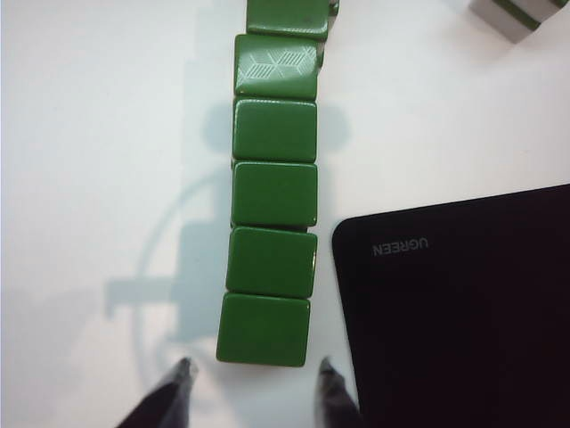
distance camera point [326, 13]
Report lengths in inches. Just the number. Answer: 8.5
What distance is there between point [306, 239] and point [343, 261]? Report lengths in inches. Just the number. Answer: 2.0
Point [343, 261] — depth? Report lengths in inches. Just the number. Answer: 9.7
What is the depth value of point [450, 363]? Report lengths in inches. Just the number. Answer: 9.7
